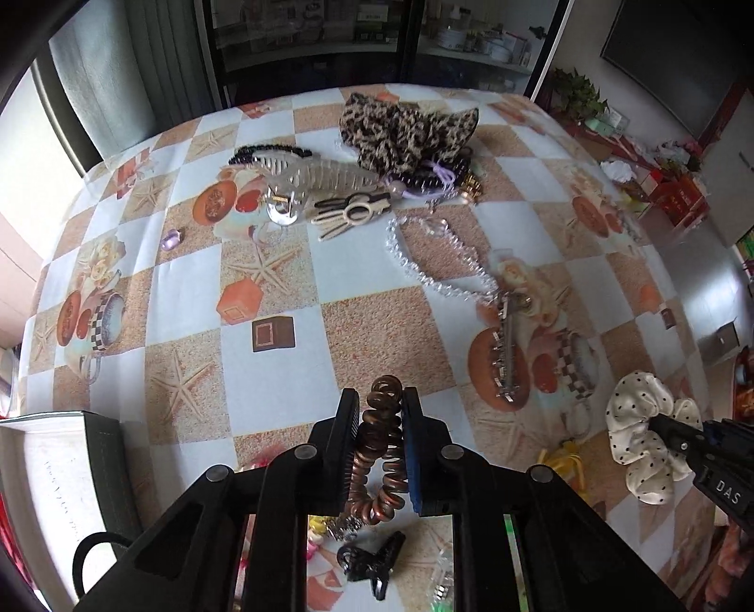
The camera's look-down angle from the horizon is 64 degrees.
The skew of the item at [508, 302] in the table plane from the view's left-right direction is 70 degrees.
